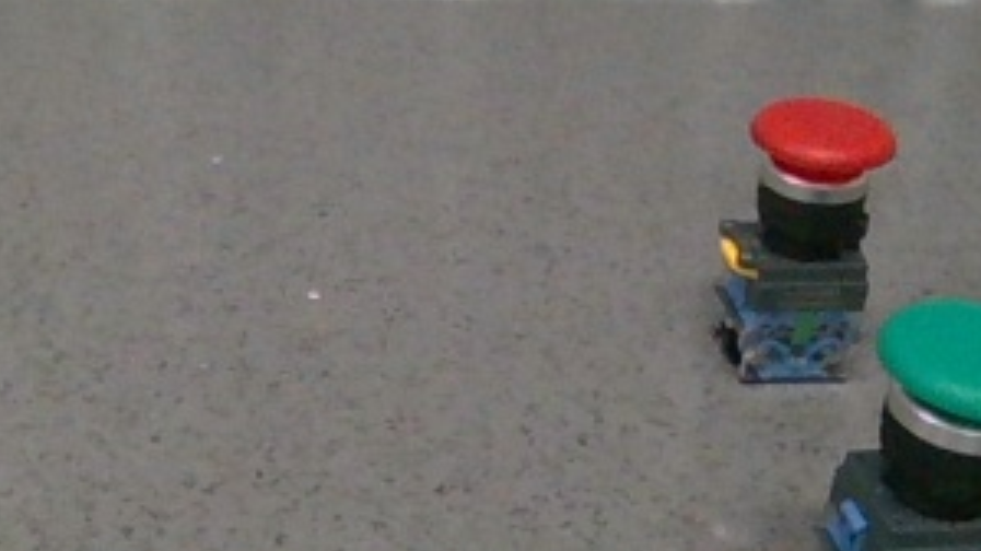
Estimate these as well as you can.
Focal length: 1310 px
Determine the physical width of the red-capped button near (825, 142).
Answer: 3.7 cm
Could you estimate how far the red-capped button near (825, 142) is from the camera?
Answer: 35.1 cm
